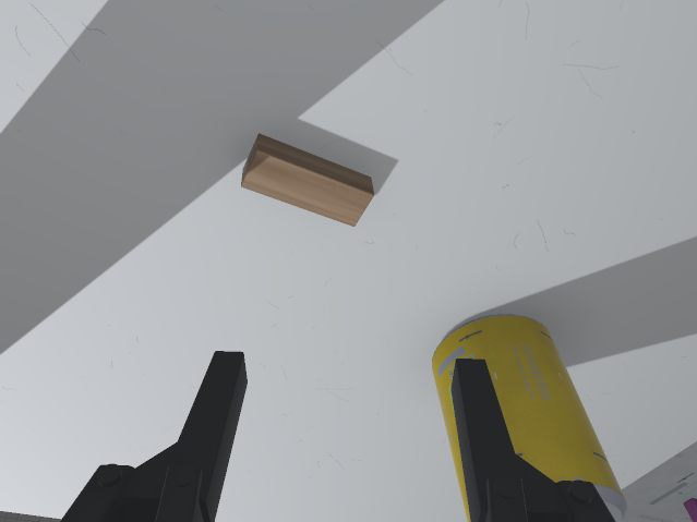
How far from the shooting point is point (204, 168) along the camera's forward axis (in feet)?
0.833

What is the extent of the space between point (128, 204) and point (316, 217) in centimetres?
8.7

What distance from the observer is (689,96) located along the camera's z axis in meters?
0.249

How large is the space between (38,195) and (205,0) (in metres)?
0.118

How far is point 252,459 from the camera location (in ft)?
1.361

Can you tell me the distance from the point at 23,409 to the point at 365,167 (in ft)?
0.874

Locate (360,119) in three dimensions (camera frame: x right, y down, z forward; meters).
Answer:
(0.005, -0.060, 0.244)

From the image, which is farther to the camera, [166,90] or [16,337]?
[16,337]

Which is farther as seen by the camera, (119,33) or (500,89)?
(500,89)

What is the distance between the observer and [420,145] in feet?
0.835

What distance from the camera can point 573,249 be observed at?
0.993 ft

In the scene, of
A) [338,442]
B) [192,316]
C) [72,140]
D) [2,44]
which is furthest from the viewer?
[338,442]

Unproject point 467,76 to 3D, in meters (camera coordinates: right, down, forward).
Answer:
(0.049, -0.075, 0.235)

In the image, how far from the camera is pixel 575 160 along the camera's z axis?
26.6cm

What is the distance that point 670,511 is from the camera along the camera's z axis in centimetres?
218.2

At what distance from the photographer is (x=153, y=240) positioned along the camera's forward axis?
0.278 meters

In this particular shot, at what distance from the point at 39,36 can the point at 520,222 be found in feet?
0.732
